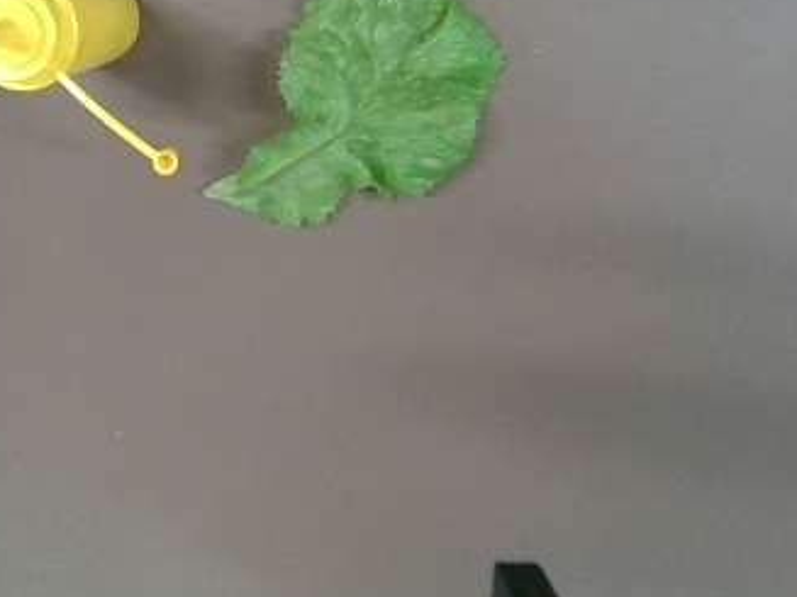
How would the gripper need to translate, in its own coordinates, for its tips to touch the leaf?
6.9cm to the right, 11.1cm up and 34.7cm forward, relative to the hand.
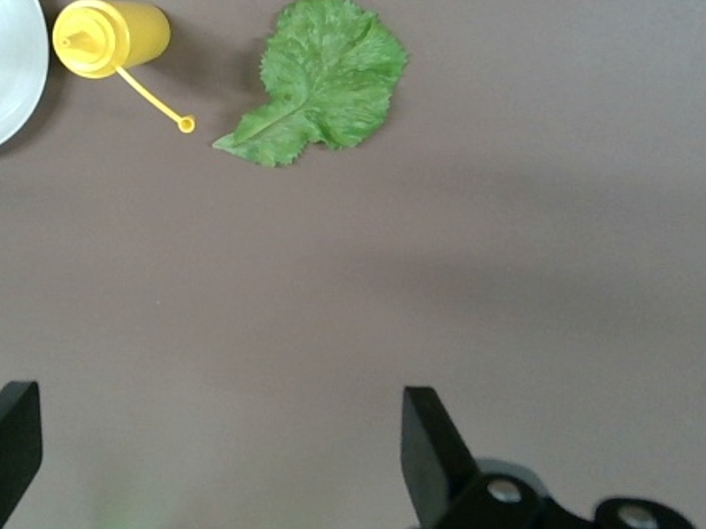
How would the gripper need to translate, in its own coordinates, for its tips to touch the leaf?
6.7cm to the right, 11.2cm up and 35.0cm forward, relative to the hand.
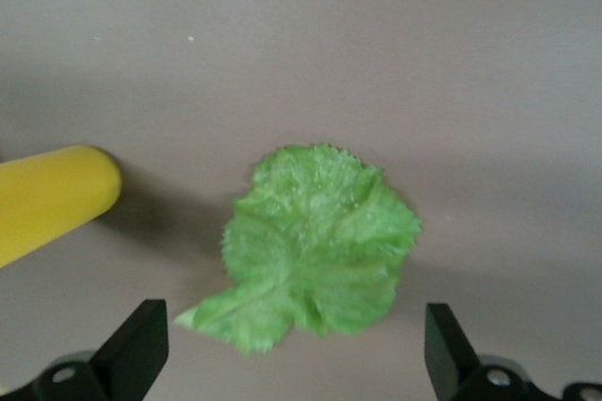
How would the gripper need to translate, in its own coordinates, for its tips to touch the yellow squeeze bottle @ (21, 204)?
13.1cm to the left, 3.1cm up and 4.4cm forward, relative to the hand.
